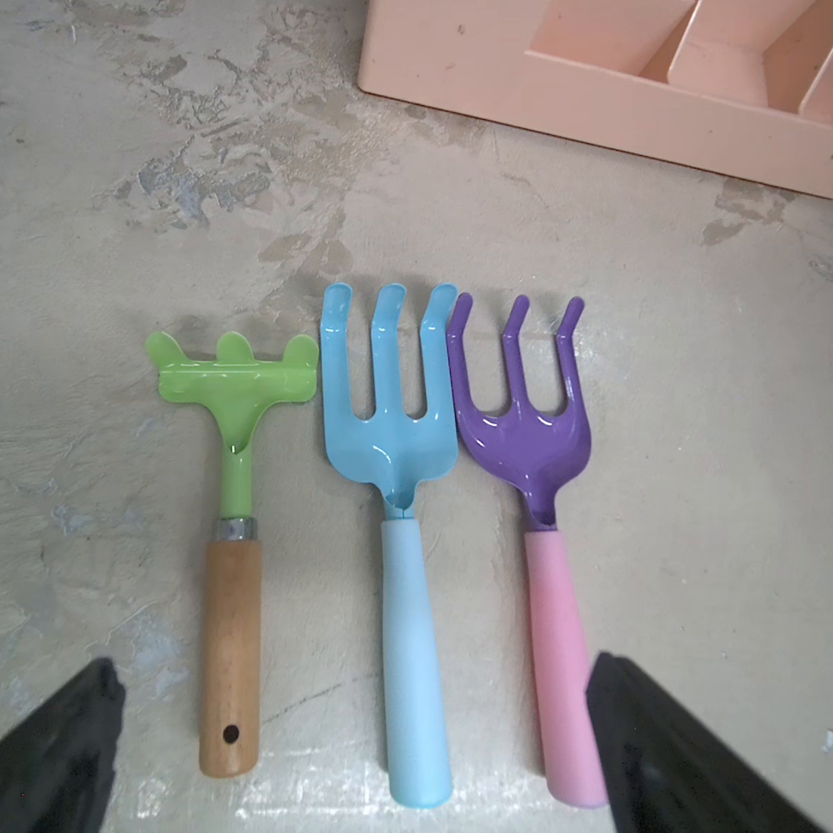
- Counting items across the picture from one side, which side, right or left, should you count from for the pink handle at [563, 667] to be counted after the wooden handle at [229, 733]?
1: right 2: left
- 2: left
- If the image were rotated a full 360 degrees, which side would the pink handle at [563, 667] be on, right or left?
1: right 2: left
- 1: right
